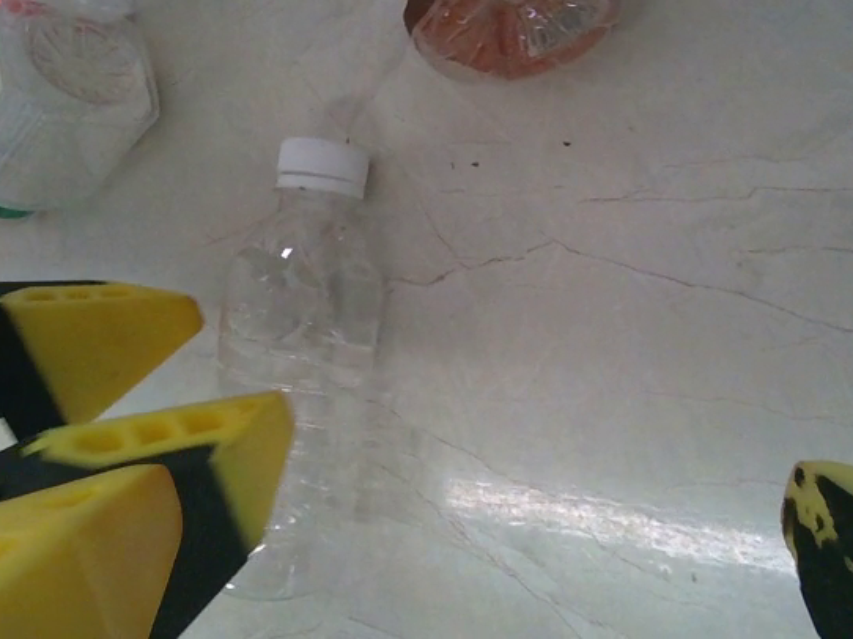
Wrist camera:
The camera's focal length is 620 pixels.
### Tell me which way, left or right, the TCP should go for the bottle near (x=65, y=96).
left

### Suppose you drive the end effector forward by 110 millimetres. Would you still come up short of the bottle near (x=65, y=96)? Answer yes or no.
yes

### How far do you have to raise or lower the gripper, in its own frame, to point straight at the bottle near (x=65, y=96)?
up 22 millimetres

